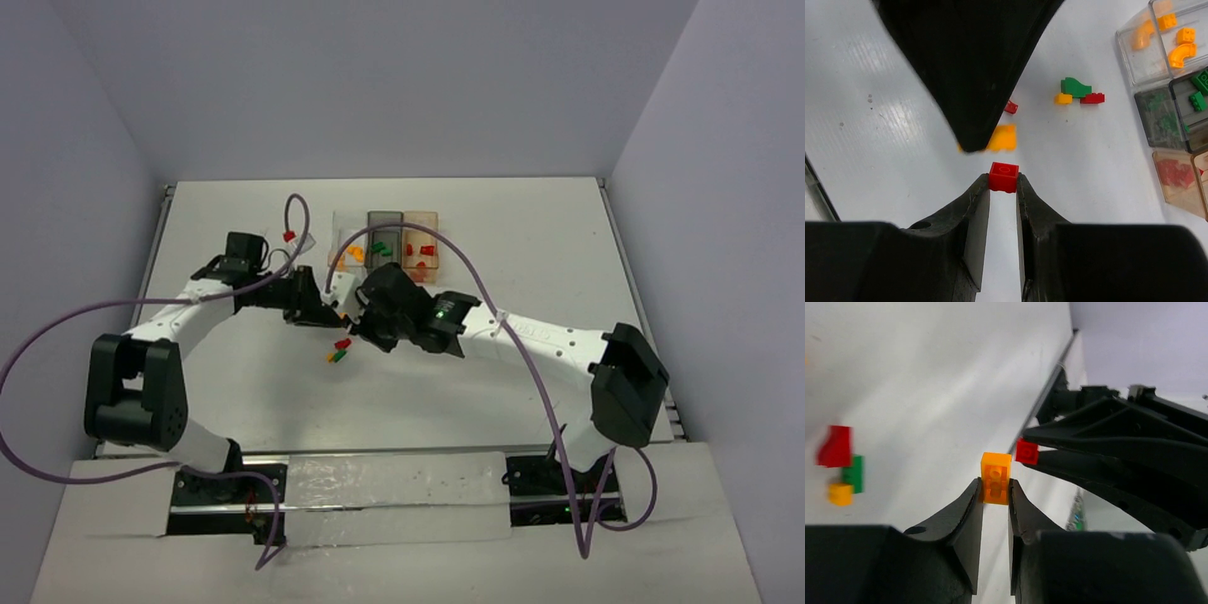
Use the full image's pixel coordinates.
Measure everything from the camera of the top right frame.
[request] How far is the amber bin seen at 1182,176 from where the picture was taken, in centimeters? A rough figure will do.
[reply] 27 centimeters
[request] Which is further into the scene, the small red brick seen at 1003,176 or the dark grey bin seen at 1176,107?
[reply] The dark grey bin
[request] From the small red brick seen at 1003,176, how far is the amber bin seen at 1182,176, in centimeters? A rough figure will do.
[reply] 24 centimeters
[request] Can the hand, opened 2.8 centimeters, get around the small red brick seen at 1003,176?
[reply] Yes
